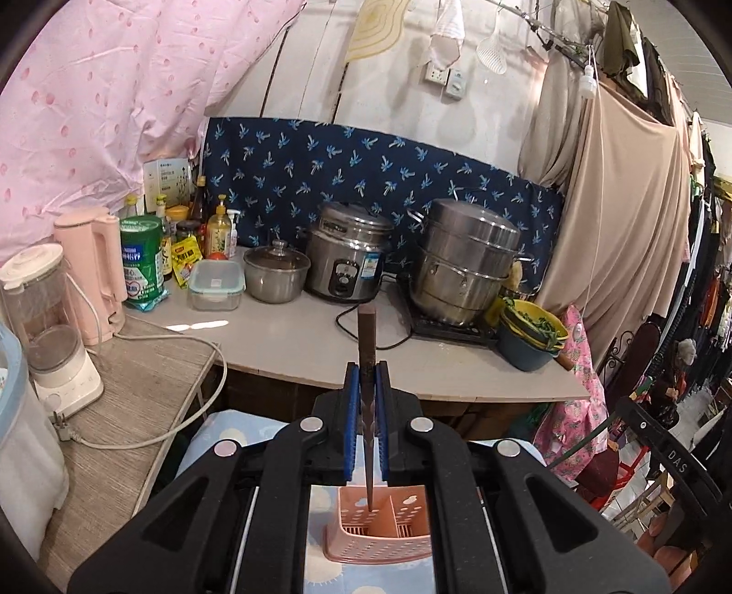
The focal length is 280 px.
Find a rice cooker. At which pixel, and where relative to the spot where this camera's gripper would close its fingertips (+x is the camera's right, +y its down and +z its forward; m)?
[346, 265], offset (-0.056, -0.116, 0.625)

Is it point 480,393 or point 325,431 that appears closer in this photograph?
point 325,431

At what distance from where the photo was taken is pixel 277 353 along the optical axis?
1.849ft

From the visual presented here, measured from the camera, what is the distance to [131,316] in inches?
18.20

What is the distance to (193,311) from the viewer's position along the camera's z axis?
596mm

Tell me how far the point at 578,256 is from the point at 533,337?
0.561 meters

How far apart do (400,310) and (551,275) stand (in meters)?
0.667

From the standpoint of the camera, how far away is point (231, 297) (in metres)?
0.627

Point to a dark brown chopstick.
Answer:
(367,338)

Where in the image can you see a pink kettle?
(92,274)

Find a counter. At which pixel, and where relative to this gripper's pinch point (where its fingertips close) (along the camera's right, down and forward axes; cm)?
(293, 338), offset (-16.7, 6.3, 49.1)

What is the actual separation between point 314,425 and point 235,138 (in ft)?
3.516

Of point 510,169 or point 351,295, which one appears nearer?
point 351,295

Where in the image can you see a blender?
(51, 329)

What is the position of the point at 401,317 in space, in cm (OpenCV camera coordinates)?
(10.3, 6.4, 83.8)

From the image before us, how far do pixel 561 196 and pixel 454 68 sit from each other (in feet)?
2.295

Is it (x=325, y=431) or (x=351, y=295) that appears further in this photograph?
(x=351, y=295)

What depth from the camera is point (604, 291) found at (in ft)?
3.122

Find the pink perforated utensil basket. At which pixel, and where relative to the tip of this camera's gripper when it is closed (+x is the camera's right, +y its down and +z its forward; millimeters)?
(382,530), offset (20, 255, 125)

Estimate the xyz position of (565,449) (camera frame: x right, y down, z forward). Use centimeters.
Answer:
(75.9, 58.9, 75.2)

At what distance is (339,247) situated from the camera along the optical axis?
74.1 cm

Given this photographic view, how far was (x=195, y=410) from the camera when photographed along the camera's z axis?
382 millimetres

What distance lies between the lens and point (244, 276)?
2.355 feet
